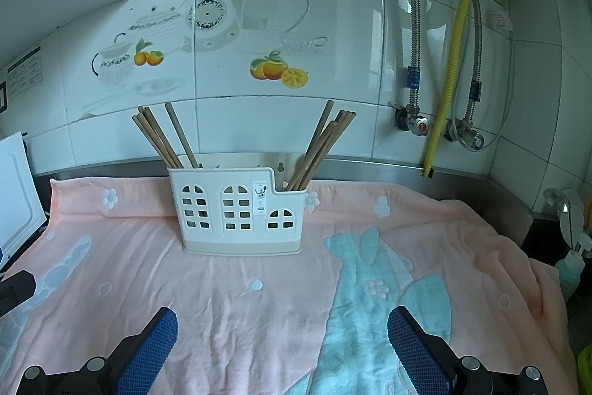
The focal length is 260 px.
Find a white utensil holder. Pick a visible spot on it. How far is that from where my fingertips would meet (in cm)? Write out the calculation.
Where the fingertips would meet: at (282, 308), depth ~ 12.9 cm
White utensil holder: at (230, 207), depth ~ 35.7 cm
Forward = object depth - fingertip depth = 35.7 - 12.9 = 22.8 cm
Right of the fingertips ~ -7.0 cm
Down from the fingertips ~ -7.7 cm
Straight-line distance = sqrt(forward**2 + right**2 + down**2) = sqrt(22.8**2 + (-7.0)**2 + (-7.7)**2) = 25.1 cm
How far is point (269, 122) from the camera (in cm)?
43.8
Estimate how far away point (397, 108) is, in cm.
40.7
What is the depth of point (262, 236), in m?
0.388
